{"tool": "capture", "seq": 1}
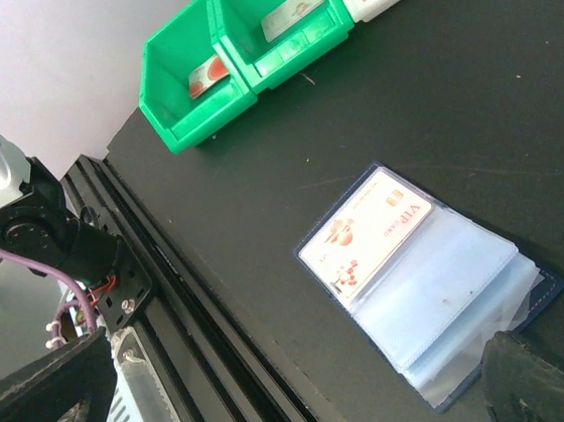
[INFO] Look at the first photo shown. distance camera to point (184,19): 51.2 centimeters
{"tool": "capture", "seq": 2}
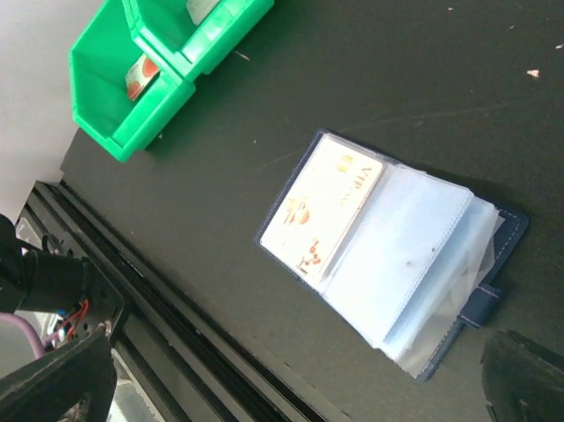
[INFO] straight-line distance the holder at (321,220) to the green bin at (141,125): 24.9 centimeters
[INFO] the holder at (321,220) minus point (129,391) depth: -8.4 centimeters
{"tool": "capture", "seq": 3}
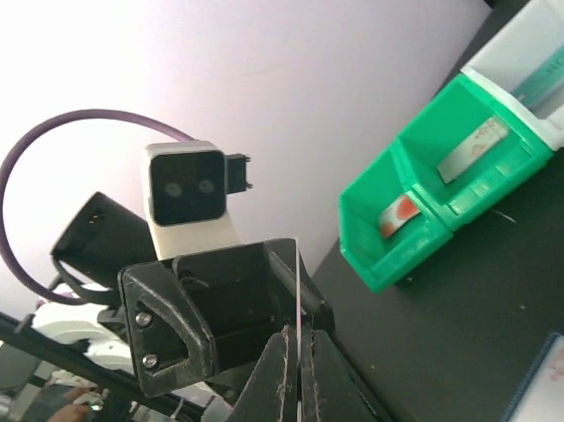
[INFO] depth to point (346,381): 6.7 centimeters
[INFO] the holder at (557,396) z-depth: 26.1 centimeters
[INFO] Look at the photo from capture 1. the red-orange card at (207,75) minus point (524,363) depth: 46.2 centimeters
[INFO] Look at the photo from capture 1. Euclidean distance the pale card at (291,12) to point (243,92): 15.7 centimeters
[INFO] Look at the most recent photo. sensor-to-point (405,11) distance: 76.7 centimeters
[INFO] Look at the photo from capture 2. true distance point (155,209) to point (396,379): 29.8 centimeters
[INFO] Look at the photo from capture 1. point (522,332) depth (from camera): 21.3 centimeters
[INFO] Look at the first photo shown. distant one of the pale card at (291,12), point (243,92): the pale card at (291,12)
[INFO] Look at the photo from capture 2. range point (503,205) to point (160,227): 31.1 centimeters
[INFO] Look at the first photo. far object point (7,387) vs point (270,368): point (270,368)
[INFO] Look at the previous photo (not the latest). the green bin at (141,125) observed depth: 41.6 centimeters
